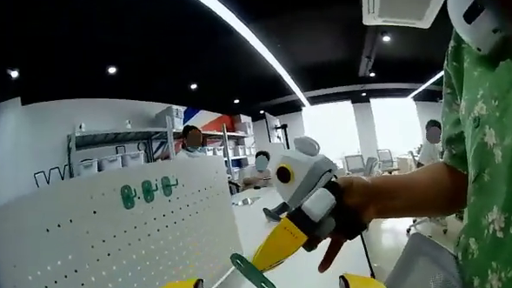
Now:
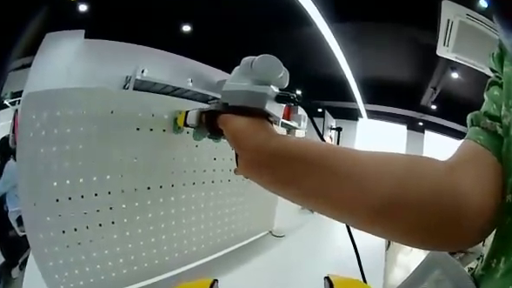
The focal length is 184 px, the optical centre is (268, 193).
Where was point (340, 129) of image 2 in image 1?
[285, 125]
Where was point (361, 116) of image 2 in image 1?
[303, 105]
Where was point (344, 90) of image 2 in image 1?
[280, 85]
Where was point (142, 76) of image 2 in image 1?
[82, 131]
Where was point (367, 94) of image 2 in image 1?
[303, 83]
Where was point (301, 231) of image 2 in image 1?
hidden
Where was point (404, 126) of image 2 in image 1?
[348, 101]
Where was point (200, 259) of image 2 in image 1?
out of view
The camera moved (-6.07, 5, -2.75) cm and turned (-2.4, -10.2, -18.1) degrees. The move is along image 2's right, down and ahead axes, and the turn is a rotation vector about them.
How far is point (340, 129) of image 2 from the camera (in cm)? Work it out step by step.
In image 1: (285, 125)
Lens distortion: too large to triangulate
Depth by eye ≈ 212.4 cm
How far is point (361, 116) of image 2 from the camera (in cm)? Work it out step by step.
In image 1: (303, 105)
Lens distortion: too large to triangulate
Depth by eye ≈ 485.3 cm
